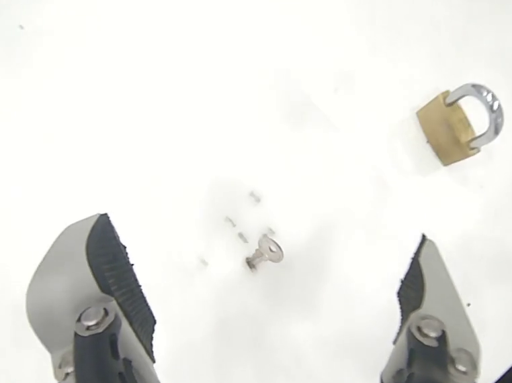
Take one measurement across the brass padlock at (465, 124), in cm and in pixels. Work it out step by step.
Actual span ≈ 4.2 cm
Edge pixels: (447, 91), (479, 149)
Span in the image = √((479 - 447)² + (149 - 91)²) = 66 px
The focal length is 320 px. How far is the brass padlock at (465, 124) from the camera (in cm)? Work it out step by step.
Depth = focal length × actual span / span in the image = 320 × 4.2 / 66 = 20.4 cm
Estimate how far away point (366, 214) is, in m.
0.229
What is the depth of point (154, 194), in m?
0.223
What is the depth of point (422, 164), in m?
0.232
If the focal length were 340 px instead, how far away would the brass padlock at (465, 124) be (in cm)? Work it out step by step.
Depth = focal length × actual span / span in the image = 340 × 4.2 / 66 = 21.6 cm
